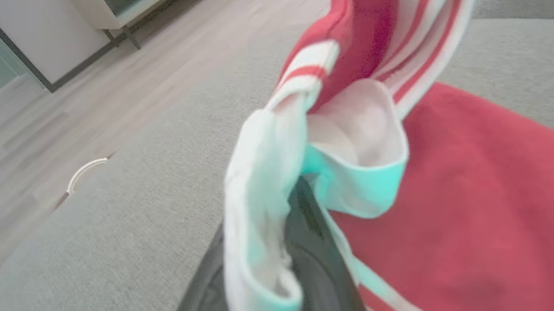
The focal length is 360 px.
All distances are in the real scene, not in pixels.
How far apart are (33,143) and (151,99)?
2.214 feet

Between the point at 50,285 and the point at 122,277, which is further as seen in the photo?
the point at 50,285

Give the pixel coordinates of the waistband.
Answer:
[269,209]

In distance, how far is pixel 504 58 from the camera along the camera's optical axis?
243 mm

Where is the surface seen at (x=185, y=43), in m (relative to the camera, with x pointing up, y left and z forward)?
(0.538, 0.438, 1.705)

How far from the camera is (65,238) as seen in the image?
1.030 feet

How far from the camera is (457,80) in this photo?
9.54 inches

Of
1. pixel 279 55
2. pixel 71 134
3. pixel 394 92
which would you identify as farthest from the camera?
pixel 71 134

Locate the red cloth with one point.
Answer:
[529, 244]

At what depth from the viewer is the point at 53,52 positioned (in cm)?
200.0

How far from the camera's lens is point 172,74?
149.2cm

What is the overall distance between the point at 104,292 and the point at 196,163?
0.117m

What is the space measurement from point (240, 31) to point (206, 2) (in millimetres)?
683

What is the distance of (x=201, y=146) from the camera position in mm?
314

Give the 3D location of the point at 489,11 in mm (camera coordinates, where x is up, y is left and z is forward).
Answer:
(171, -252, 424)

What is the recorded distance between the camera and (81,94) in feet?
5.947

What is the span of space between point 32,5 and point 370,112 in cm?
234.9

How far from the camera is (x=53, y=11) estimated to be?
1931 mm

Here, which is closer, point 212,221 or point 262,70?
point 212,221
